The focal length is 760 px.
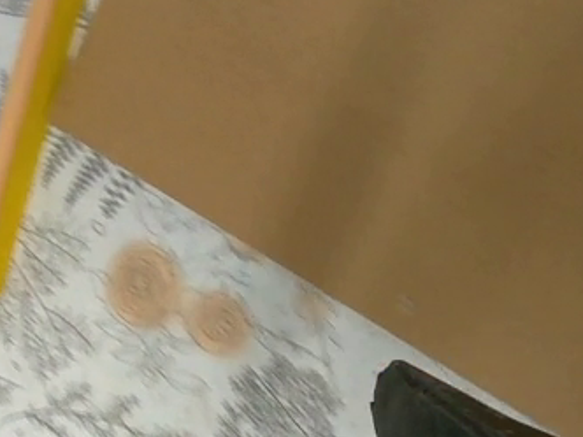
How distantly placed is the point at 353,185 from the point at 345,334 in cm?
5.9

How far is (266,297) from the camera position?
32.1 cm

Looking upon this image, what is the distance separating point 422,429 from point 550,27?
0.204 metres

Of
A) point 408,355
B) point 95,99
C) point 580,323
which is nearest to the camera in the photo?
point 580,323

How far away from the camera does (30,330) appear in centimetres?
35.9

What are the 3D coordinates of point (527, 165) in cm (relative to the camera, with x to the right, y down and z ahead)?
(8.1, -1.8, 28.8)

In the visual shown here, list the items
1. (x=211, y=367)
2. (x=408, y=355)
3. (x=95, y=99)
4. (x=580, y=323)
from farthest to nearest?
(x=95, y=99), (x=211, y=367), (x=408, y=355), (x=580, y=323)

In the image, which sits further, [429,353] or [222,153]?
[222,153]

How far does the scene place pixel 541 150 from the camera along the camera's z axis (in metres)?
0.287

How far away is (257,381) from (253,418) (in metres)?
0.016

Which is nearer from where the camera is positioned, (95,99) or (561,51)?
(561,51)

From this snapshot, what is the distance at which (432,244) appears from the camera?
29.7 cm

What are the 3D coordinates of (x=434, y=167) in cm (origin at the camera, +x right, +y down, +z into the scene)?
(5.1, -1.8, 29.9)

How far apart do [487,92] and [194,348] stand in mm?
155

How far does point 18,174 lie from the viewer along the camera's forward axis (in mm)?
355

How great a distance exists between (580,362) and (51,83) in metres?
0.254

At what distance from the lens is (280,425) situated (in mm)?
314

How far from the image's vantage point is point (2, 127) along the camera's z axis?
0.350m

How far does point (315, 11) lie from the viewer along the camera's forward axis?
318 millimetres

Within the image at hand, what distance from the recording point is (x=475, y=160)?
29.4 centimetres

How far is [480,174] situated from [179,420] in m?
0.161

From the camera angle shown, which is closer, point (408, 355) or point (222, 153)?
point (408, 355)

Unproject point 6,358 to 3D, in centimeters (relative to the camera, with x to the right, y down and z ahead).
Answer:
(-14.4, 7.1, 36.3)
